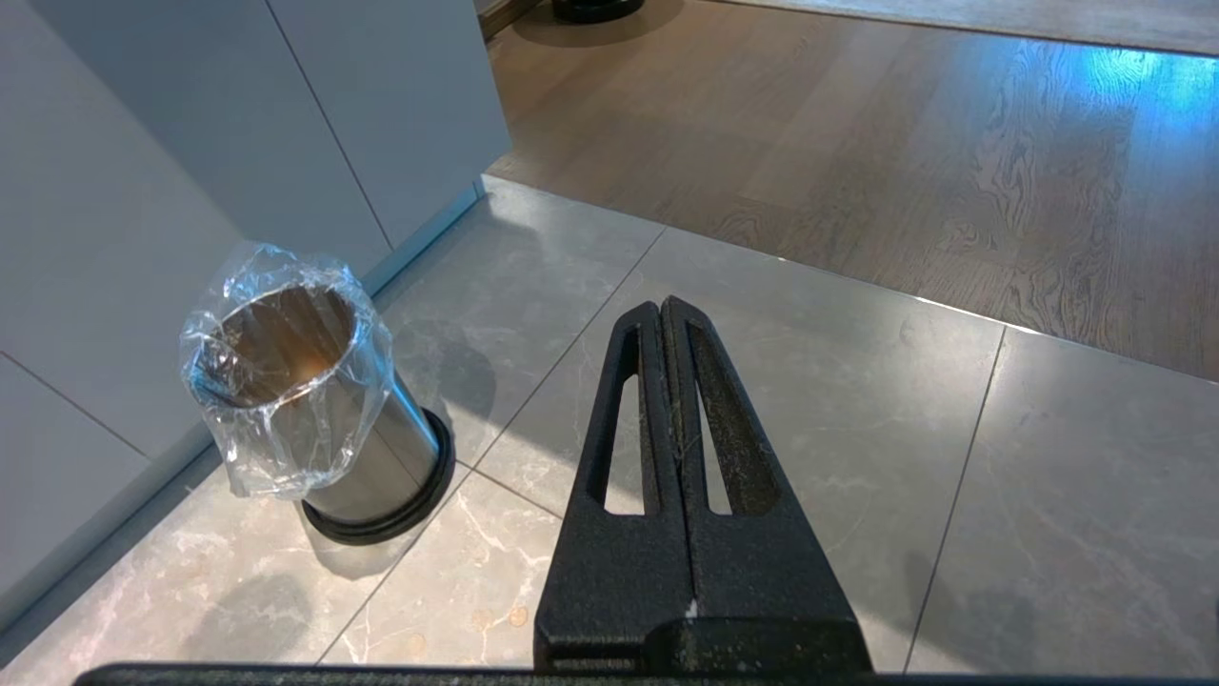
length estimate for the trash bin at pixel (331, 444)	39.6 centimetres
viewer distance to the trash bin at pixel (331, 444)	64.6 centimetres
